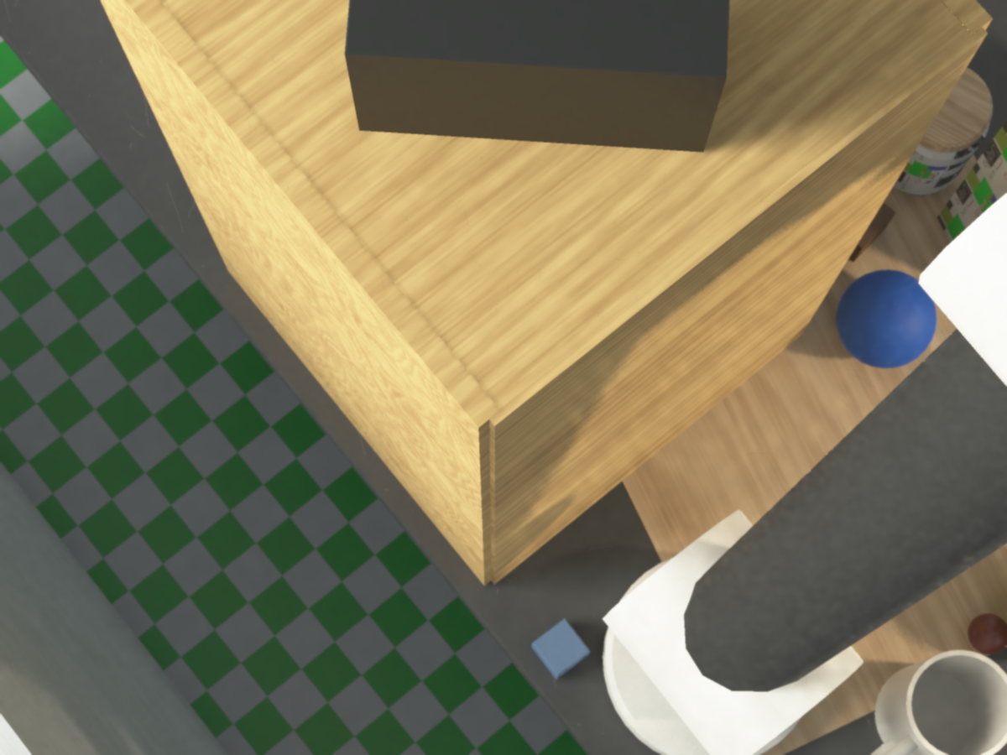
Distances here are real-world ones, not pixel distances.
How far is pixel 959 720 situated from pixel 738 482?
212 millimetres

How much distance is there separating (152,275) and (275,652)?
0.427 meters

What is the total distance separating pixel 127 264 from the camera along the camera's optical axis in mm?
2167

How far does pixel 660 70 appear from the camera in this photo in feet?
2.503

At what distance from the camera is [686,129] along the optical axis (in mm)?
821

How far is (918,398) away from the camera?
79.2 centimetres

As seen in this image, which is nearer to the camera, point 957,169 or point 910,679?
point 910,679

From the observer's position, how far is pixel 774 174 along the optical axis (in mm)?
846

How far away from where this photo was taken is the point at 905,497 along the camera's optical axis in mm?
825

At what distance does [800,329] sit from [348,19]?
645 millimetres

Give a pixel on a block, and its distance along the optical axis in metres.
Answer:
[560,648], 1.310 metres

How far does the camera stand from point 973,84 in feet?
4.321

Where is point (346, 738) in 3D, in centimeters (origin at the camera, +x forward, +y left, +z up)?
(205.8, 16.0, -36.9)

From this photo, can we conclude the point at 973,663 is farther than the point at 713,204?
Yes

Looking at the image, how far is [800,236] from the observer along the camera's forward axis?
981 millimetres

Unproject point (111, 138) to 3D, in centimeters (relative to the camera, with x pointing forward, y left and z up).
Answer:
(141.4, 27.5, 16.7)

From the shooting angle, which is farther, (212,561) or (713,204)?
(212,561)

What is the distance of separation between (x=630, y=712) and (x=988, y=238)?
0.685 metres
